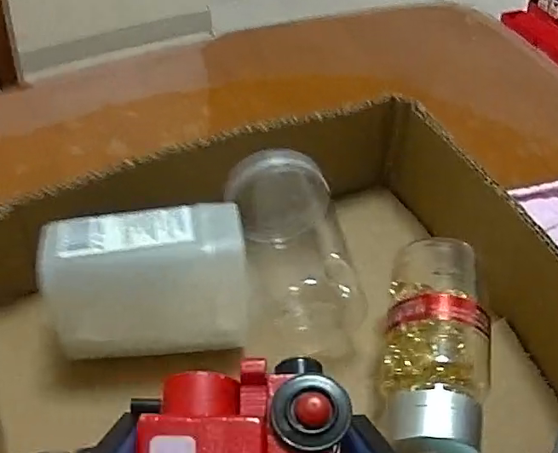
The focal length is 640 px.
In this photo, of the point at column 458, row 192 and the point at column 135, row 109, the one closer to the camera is the point at column 458, row 192.
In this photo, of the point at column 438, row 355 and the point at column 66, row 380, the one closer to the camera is the point at column 438, row 355.
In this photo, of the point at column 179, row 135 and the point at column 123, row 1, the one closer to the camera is the point at column 179, row 135.
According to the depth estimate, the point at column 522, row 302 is 28 cm from the camera.
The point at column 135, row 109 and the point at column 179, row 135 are 5 cm apart.
